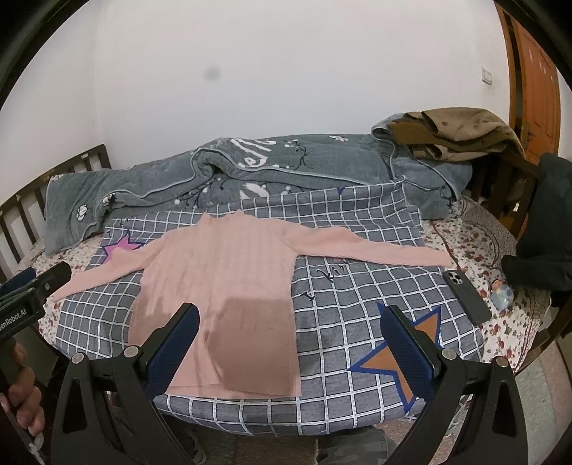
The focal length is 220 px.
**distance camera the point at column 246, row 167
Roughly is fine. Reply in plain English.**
I'd estimate 69 centimetres.

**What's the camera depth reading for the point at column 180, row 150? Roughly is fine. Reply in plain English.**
It's 97 centimetres away.

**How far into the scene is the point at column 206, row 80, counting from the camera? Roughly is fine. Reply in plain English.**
That's 77 centimetres.

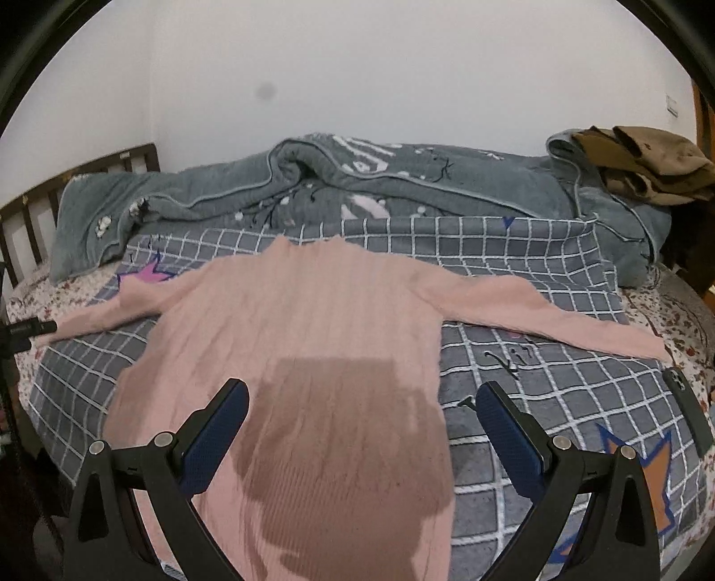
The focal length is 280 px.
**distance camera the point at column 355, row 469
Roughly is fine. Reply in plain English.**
I'd estimate 17 centimetres.

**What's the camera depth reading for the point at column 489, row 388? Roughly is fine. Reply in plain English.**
It's 10 centimetres away.

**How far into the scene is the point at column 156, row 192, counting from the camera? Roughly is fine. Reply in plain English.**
That's 54 centimetres.

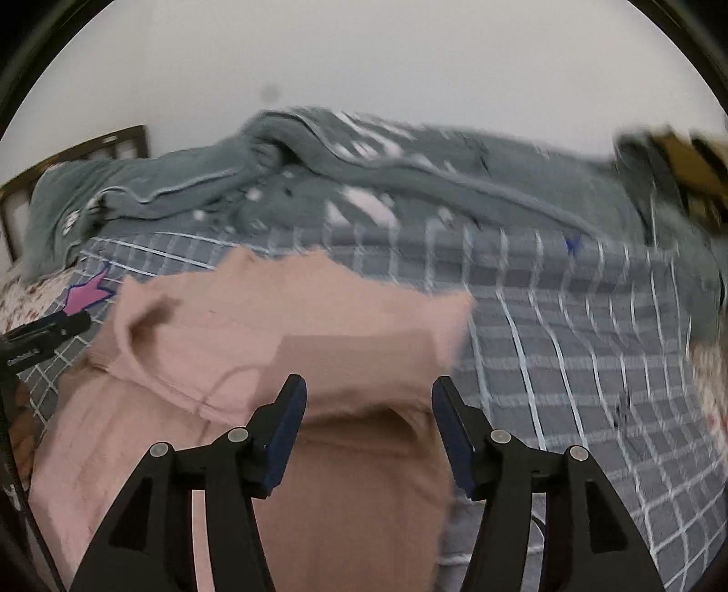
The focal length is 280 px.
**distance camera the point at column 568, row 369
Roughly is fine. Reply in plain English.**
I'd estimate 21 centimetres.

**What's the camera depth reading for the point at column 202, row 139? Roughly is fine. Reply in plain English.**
It's 71 centimetres away.

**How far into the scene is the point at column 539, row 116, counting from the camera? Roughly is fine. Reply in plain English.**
That's 47 centimetres.

